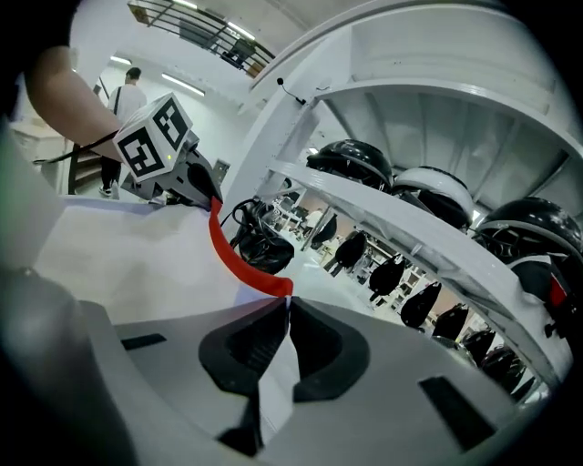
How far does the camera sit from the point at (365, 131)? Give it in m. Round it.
The point at (365, 131) lies at roughly 0.60m from the camera.
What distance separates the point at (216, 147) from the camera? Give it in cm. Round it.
The point at (216, 147) is at a depth of 317cm.
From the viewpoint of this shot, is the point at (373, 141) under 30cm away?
no
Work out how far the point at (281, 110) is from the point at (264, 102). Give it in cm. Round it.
A straight line from the point at (281, 110) to the point at (264, 102) would be 275cm long.
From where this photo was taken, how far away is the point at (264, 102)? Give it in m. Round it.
From the viewpoint of this photo, the point at (264, 102) is 2.23m away.
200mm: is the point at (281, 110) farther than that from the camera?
yes
